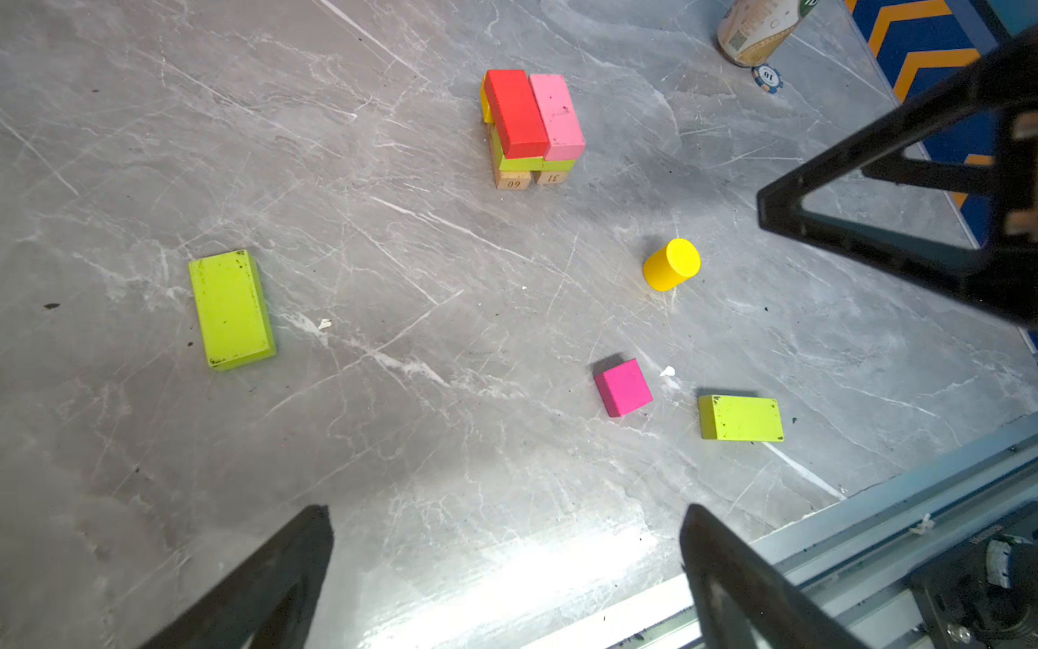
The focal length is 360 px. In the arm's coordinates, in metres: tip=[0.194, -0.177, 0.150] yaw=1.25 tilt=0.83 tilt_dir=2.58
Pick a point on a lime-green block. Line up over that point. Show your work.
Lime-green block: at (225, 276)
Going straight down, the gripper lands at: (443, 484)
Error right in the picture ≈ -0.132 m
Error up in the picture ≈ 0.108 m
Picture right, in the arm's axes = (cos(yaw), sin(yaw)) = (cos(1.25), sin(1.25)) = (0.315, 0.949)
Picture up, in the arm's axes = (-sin(yaw), cos(yaw)) = (-0.949, 0.315)
Move = error right * picture right + error up * picture up = -0.132 * (0.315, 0.949) + 0.108 * (-0.949, 0.315) = (-0.144, -0.091) m
Goal = tip + move = (0.194, -0.177) + (-0.144, -0.091) = (0.050, -0.268) m
Length of the move = sqrt((-0.144)^2 + (-0.091)^2) = 0.170 m
Already lined up (within 0.02 m)? 0.170 >= 0.02, so no
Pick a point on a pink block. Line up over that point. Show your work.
Pink block: at (557, 109)
Going straight down, the gripper lands at: (443, 484)
Error right in the picture ≈ 0.065 m
Error up in the picture ≈ 0.239 m
Picture right, in the arm's axes = (cos(yaw), sin(yaw)) = (cos(1.25), sin(1.25)) = (0.315, 0.949)
Picture up, in the arm's axes = (-sin(yaw), cos(yaw)) = (-0.949, 0.315)
Move = error right * picture right + error up * picture up = 0.065 * (0.315, 0.949) + 0.239 * (-0.949, 0.315) = (-0.206, 0.137) m
Goal = tip + move = (0.194, -0.177) + (-0.206, 0.137) = (-0.012, -0.040) m
Length of the move = sqrt((-0.206)^2 + 0.137^2) = 0.247 m
Already lined up (within 0.02 m)? 0.247 >= 0.02, so no
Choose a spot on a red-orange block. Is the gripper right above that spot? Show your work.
Red-orange block: at (506, 84)
Going straight down, the gripper lands at: (443, 484)
Error right in the picture ≈ 0.026 m
Error up in the picture ≈ 0.251 m
Picture right, in the arm's axes = (cos(yaw), sin(yaw)) = (cos(1.25), sin(1.25)) = (0.315, 0.949)
Picture up, in the arm's axes = (-sin(yaw), cos(yaw)) = (-0.949, 0.315)
Move = error right * picture right + error up * picture up = 0.026 * (0.315, 0.949) + 0.251 * (-0.949, 0.315) = (-0.230, 0.104) m
Goal = tip + move = (0.194, -0.177) + (-0.230, 0.104) = (-0.036, -0.073) m
Length of the move = sqrt((-0.230)^2 + 0.104^2) = 0.252 m
Lined up (within 0.02 m)? 0.252 >= 0.02, so no
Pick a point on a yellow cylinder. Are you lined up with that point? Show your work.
Yellow cylinder: at (676, 264)
Going straight down, the gripper lands at: (443, 484)
Error right in the picture ≈ 0.163 m
Error up in the picture ≈ 0.142 m
Picture right, in the arm's axes = (cos(yaw), sin(yaw)) = (cos(1.25), sin(1.25)) = (0.315, 0.949)
Picture up, in the arm's axes = (-sin(yaw), cos(yaw)) = (-0.949, 0.315)
Move = error right * picture right + error up * picture up = 0.163 * (0.315, 0.949) + 0.142 * (-0.949, 0.315) = (-0.083, 0.199) m
Goal = tip + move = (0.194, -0.177) + (-0.083, 0.199) = (0.111, 0.022) m
Length of the move = sqrt((-0.083)^2 + 0.199^2) = 0.216 m
Lined up (within 0.02 m)? 0.216 >= 0.02, so no
